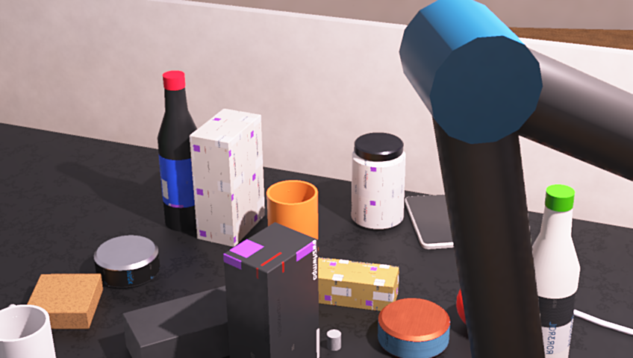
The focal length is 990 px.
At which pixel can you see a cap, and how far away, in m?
(334,340), 1.174 m

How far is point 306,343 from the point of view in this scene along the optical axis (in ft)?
3.71

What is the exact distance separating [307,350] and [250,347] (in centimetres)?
7.7

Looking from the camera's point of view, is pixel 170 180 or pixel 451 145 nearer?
pixel 451 145

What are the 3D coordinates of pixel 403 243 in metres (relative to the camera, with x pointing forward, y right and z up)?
(1.396, 0.122, -0.091)

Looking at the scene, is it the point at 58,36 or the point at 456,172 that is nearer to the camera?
the point at 456,172

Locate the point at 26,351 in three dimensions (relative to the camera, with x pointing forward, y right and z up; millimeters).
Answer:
(1077, -315, -188)

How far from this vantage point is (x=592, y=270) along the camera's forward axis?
1.33 meters

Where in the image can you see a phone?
(430,221)

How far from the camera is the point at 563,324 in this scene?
3.585 ft

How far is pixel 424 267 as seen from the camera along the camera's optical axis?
4.398ft

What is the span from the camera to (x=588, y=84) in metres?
0.60

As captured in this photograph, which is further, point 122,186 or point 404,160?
point 122,186

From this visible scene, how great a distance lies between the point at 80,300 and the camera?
4.049 ft

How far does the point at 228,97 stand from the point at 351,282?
672 mm

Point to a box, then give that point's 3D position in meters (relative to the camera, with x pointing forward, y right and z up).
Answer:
(180, 327), at (1.143, -0.157, -0.172)

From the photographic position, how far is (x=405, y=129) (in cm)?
171.4

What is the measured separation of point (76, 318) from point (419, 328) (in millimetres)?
418

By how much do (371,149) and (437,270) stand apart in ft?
0.63

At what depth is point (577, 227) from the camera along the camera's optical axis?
1431 mm
